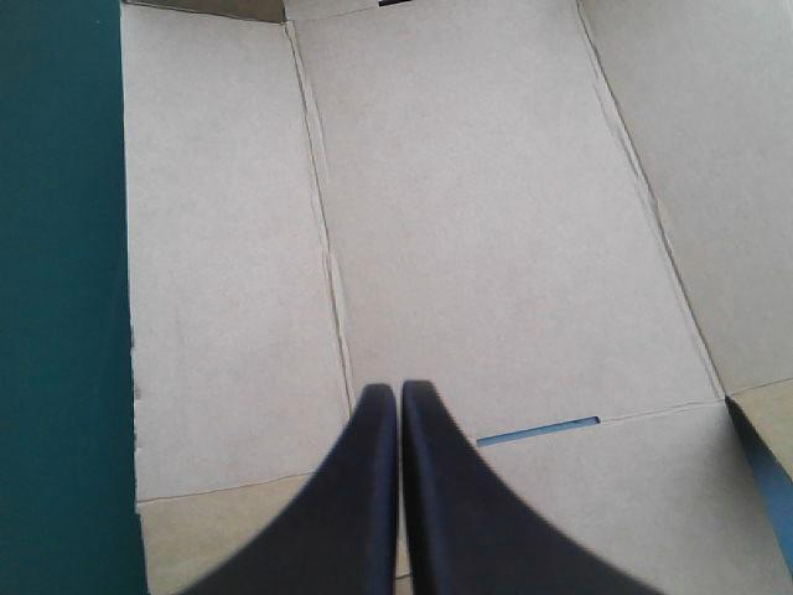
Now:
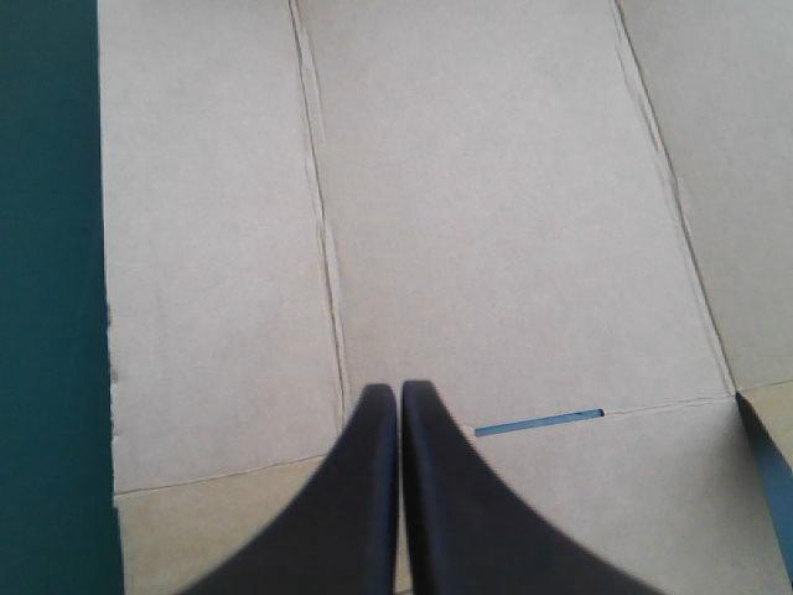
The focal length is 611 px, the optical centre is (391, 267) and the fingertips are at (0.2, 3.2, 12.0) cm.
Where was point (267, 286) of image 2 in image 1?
[278, 310]
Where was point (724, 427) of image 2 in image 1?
[716, 430]
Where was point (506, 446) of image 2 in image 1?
[507, 455]
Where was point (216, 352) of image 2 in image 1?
[230, 371]
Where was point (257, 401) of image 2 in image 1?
[269, 416]
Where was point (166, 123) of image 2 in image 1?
[184, 165]
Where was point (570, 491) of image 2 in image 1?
[571, 496]
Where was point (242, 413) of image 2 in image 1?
[255, 428]
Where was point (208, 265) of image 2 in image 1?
[223, 292]
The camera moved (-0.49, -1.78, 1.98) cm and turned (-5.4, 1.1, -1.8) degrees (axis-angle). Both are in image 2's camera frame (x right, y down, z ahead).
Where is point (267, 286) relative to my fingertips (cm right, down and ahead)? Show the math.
Match in image 1: (278, 310)
Lens distortion: small
With the camera's turn undone = (278, 310) rotated by (5.4, -1.1, 1.8) degrees = (266, 249)
Disparity in y = 249 - 286 = -37 px
Pixels from centre = 249 - 267 = -18 px
Depth = (focal length * move down - pixels from centre * move ahead) / disparity = (611 * (-1.78) - (-18) * 1.98) / (-37) = (-1087.58 - (-35.64)) / (-37) = -1051.94 / (-37) = 28.4 cm
Right of the camera = (x - centre x) * depth / focal length = (267 - 391) * 28.4 / 611 = -5.8 cm
Down from the camera = (y - centre y) * depth / focal length = (286 - 267) * 28.4 / 611 = 0.9 cm
Offset = (right, down, depth) - fingertips = (-5.8, 0.9, 28.4) - (0.2, 3.2, 12.0) = (-6.0, -2.3, 16.4) cm
Would closing now pinch that exact spot? no
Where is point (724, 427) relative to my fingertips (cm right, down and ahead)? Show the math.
Match in image 1: (716, 430)
Lens distortion: small
With the camera's turn undone = (716, 430) rotated by (5.4, -1.1, 1.8) degrees = (690, 378)
Disparity in y = 378 - 427 = -49 px
Pixels from centre = 378 - 267 = 111 px
Depth = (focal length * move down - pixels from centre * move ahead) / disparity = (611 * (-1.78) - 111 * 1.98) / (-49) = (-1087.58 - 219.78) / (-49) = -1307.36 / (-49) = 26.7 cm
Right of the camera: about 14.3 cm
Down from the camera: about 6.9 cm
Offset = (right, down, depth) - fingertips = (14.3, 6.9, 26.7) - (0.2, 3.2, 12.0) = (14.1, 3.7, 14.7) cm
Would closing now pinch that exact spot? no
